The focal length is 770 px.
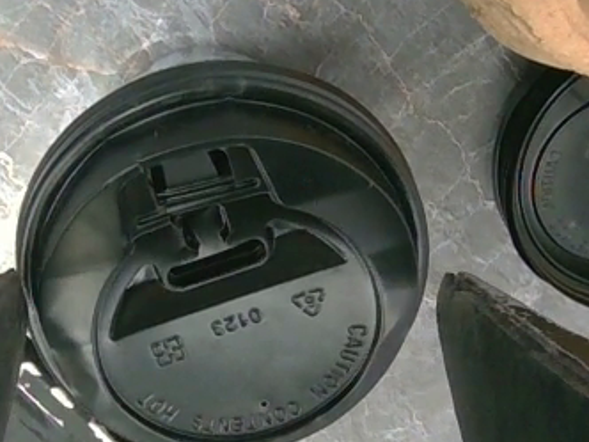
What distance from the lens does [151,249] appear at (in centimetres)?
14.1

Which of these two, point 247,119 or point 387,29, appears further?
point 387,29

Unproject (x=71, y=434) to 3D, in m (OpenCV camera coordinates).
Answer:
(-0.085, 0.081, 0.289)

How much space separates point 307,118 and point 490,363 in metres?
0.057

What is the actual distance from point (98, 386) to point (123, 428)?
1.2 cm

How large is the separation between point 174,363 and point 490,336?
0.062m

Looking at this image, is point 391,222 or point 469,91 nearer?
point 391,222

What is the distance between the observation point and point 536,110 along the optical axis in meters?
0.242

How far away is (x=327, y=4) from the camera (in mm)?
243

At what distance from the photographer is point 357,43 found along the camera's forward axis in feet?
0.821

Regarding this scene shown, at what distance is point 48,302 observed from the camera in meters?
0.144

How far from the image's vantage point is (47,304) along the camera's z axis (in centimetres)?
14.5

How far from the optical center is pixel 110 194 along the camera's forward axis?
0.138 m

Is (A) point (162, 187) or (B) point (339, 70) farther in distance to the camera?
(B) point (339, 70)

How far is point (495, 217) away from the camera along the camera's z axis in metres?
0.284

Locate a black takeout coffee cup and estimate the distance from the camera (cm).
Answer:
[226, 254], 14.5 cm

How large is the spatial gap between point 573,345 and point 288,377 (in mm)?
64

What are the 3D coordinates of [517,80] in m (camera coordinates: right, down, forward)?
(0.075, -0.047, 0.264)
